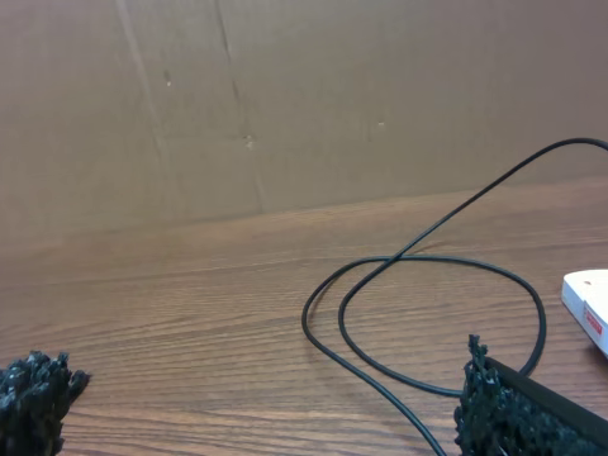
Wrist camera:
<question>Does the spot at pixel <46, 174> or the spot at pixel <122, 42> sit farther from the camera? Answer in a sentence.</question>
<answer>The spot at pixel <46, 174> is more distant.</answer>
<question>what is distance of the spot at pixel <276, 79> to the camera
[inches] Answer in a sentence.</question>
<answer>The spot at pixel <276, 79> sits about 22.4 inches away.</answer>
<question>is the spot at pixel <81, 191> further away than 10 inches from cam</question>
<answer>Yes</answer>
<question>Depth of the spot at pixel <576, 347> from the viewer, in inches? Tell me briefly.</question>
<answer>Around 12.8 inches.</answer>
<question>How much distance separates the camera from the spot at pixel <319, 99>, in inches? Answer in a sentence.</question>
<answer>I'd estimate 22.6 inches.</answer>
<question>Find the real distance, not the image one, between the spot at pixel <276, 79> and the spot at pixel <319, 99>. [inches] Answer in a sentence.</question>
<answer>They're about 2.6 inches apart.</answer>
